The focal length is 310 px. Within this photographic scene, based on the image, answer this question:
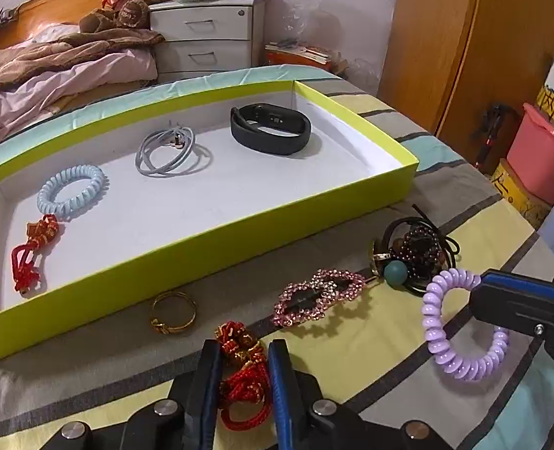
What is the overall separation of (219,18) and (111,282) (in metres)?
1.143

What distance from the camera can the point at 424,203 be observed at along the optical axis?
207mm

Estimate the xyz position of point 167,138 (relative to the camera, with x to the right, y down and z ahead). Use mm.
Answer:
(-86, -72, 228)

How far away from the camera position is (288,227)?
151 millimetres

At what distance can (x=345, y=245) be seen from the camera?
17.0cm

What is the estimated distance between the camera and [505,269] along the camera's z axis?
0.570ft

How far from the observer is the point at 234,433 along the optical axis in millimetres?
96

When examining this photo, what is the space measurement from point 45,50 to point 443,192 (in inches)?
51.55

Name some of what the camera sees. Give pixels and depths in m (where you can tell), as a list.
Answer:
- pink rhinestone clip [317, 300]: 0.132 m
- white nightstand [208, 39]: 0.988 m
- red knot charm [34, 246]: 0.137 m
- gold ring [173, 315]
- purple coil band [456, 320]
- wooden wardrobe [474, 12]

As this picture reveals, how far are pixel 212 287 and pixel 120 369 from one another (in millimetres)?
58

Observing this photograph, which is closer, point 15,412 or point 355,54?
point 15,412

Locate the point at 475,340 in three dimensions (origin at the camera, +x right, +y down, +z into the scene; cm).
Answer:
(11.1, 5.8, 13.3)

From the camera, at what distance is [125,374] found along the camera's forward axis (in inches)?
4.17

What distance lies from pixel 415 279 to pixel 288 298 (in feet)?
0.244

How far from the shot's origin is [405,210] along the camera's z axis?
0.651 ft

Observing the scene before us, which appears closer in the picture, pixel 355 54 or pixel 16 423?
pixel 16 423

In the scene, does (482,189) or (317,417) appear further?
(482,189)

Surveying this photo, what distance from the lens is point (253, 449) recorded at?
0.092m
